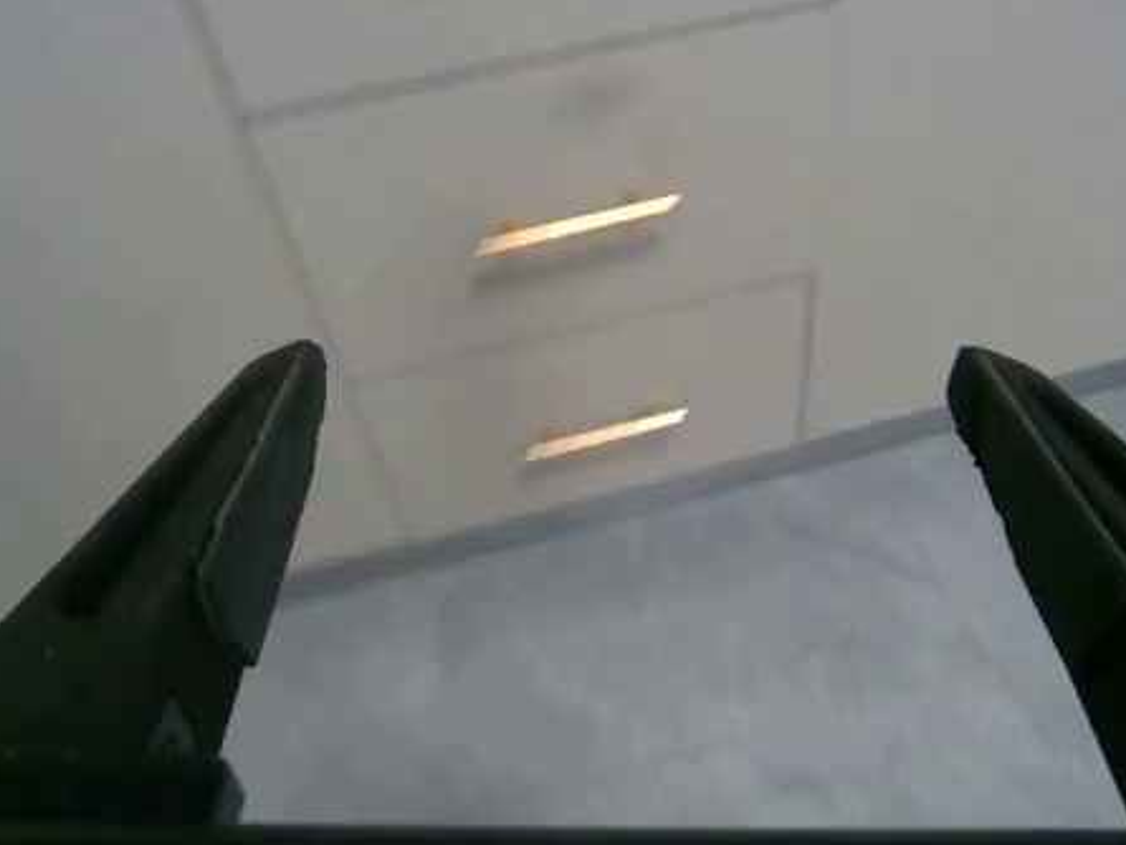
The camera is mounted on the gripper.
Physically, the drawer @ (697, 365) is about 41.0 cm in length.
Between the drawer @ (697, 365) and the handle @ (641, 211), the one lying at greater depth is the drawer.
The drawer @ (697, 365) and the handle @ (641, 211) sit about 19.2 cm from each other.
